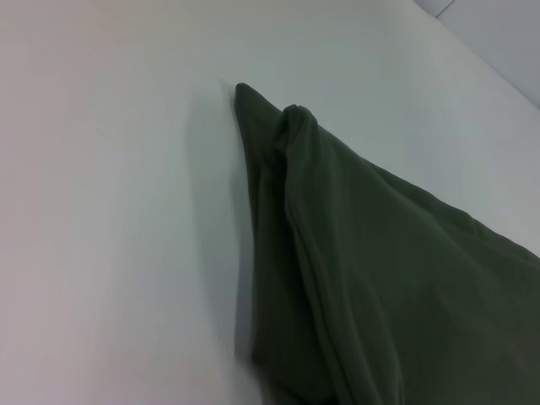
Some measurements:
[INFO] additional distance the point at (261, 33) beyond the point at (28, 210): 21 cm
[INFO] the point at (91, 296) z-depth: 18 cm
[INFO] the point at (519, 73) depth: 99 cm
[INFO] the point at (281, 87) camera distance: 37 cm
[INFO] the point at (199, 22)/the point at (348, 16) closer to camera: The point at (199, 22)
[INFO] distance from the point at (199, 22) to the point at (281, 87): 7 cm
